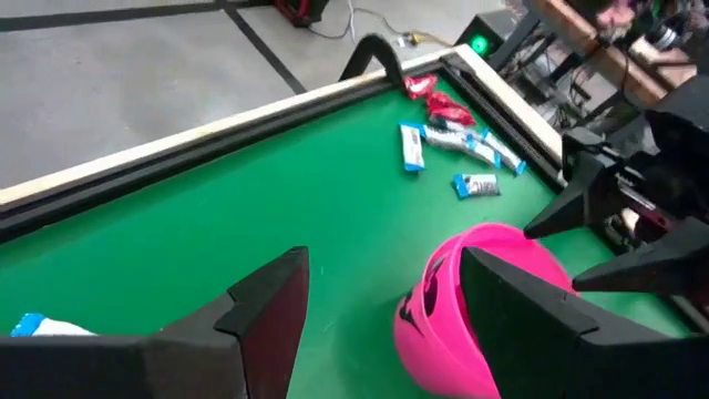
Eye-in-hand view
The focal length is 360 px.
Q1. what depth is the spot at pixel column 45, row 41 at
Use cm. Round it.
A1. 134 cm

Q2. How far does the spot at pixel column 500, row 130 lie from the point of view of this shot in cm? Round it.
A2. 63 cm

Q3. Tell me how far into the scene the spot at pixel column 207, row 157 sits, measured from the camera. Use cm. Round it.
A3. 37 cm

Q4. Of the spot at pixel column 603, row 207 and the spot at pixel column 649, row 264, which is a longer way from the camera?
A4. The spot at pixel column 603, row 207

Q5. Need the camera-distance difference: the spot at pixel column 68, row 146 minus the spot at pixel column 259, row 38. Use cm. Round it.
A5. -70 cm

